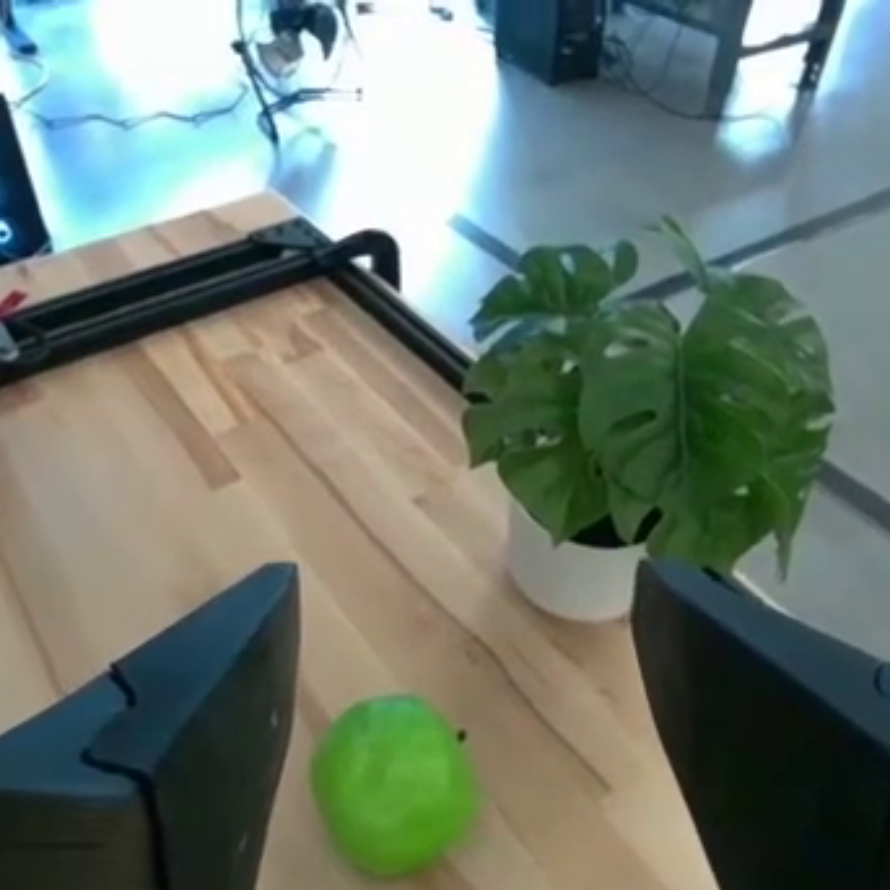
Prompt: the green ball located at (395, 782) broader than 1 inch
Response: yes

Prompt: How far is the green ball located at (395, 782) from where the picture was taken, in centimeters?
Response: 36.9 centimeters

